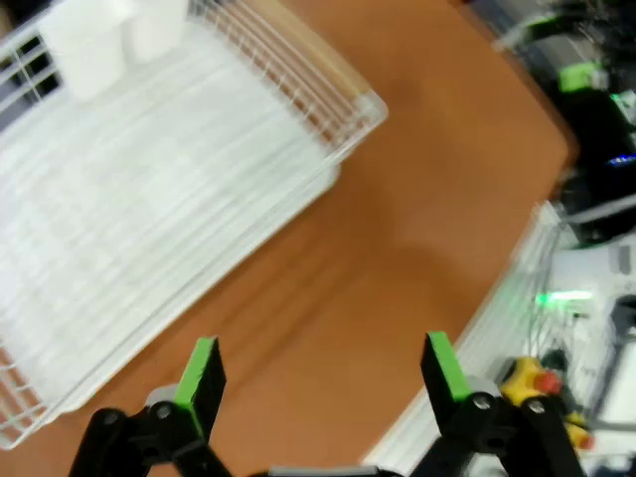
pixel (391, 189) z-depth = 45 cm.
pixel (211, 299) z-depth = 36 cm.
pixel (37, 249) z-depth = 31 cm.
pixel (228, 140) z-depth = 40 cm.
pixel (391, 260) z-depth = 43 cm.
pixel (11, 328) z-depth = 28 cm.
